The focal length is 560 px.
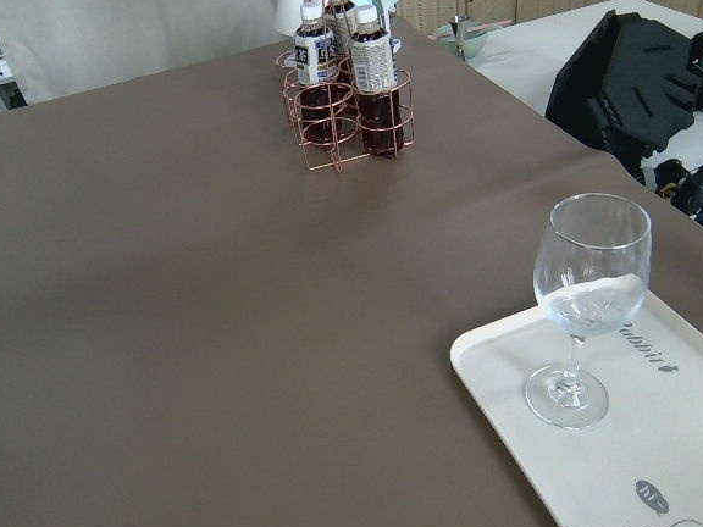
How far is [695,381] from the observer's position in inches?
19.87

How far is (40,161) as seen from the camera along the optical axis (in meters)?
1.049

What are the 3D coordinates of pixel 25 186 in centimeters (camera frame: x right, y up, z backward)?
(-57.5, 13.7, -98.2)

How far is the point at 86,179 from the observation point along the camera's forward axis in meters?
0.966

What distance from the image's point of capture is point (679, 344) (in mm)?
537

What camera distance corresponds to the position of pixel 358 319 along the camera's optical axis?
0.623m

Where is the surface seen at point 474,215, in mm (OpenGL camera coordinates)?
(160, 63, -739)

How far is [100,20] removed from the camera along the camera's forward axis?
1766 millimetres

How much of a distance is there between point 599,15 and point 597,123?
0.831m

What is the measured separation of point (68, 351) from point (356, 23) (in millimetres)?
576

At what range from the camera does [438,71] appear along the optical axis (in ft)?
3.645

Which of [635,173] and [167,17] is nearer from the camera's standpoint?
[635,173]

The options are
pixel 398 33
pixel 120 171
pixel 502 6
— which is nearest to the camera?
pixel 120 171

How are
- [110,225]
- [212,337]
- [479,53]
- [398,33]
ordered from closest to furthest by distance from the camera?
[212,337], [110,225], [398,33], [479,53]

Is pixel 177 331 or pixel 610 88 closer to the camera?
pixel 177 331

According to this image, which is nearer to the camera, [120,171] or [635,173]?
[635,173]

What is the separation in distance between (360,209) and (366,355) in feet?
0.870

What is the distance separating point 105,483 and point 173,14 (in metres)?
1.688

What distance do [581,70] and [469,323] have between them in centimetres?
57.5

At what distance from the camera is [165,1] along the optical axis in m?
1.791

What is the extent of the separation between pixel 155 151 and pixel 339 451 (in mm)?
720

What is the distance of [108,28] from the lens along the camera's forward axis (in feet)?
5.852

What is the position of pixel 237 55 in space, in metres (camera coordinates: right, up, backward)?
(-0.274, 0.499, -1.354)
